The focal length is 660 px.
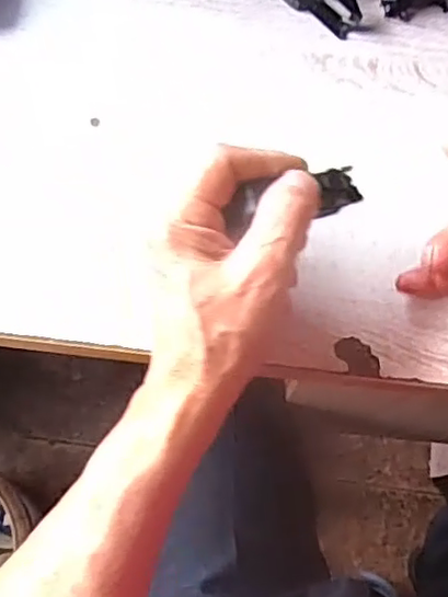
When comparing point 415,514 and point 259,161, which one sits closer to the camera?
point 259,161

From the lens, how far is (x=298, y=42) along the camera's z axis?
1.418 feet

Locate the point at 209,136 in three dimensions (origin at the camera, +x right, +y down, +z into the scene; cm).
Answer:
(-0.9, -9.9, 41.7)

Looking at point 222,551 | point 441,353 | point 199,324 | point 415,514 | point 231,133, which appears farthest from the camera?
point 415,514

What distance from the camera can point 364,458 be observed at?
115.9 centimetres

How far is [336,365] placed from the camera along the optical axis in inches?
14.43

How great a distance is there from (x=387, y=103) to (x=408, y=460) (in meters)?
0.84

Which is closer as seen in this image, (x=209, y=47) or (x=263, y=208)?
(x=263, y=208)

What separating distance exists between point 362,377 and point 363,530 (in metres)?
0.80

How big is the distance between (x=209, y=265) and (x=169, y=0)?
9.00 inches

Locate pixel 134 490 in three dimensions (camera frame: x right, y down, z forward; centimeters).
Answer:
(-4.1, 8.8, 29.7)

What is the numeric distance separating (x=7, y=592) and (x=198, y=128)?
28.2 cm

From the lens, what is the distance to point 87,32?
1.416 ft

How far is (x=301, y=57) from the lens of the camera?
43.0cm

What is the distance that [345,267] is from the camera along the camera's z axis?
1.270 ft

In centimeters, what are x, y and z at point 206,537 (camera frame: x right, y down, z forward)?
(-1.4, 19.2, 52.1)

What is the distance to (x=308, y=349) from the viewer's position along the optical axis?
366 mm

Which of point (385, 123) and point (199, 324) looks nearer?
point (199, 324)

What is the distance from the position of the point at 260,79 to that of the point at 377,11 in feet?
0.28

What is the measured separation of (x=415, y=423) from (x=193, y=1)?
17.85 inches

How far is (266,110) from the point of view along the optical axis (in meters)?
0.42

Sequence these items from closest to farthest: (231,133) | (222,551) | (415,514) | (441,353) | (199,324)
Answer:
(199,324) → (441,353) → (231,133) → (222,551) → (415,514)

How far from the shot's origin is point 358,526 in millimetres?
1081
